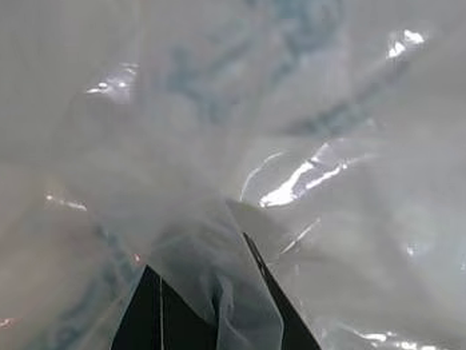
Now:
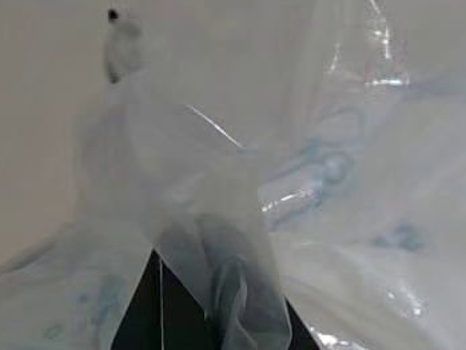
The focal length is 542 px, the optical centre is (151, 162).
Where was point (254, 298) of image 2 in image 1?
on the gripper
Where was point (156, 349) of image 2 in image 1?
on the gripper
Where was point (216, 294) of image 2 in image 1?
on the gripper
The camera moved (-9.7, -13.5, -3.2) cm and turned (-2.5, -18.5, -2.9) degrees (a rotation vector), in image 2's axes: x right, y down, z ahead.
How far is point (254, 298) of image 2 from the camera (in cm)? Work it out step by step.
In image 1: it moves with the camera, so can't triangulate
Depth by eye ≈ 7.7 cm
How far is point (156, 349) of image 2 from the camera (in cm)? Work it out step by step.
In image 1: it moves with the camera, so can't triangulate
Depth by eye ≈ 7.5 cm
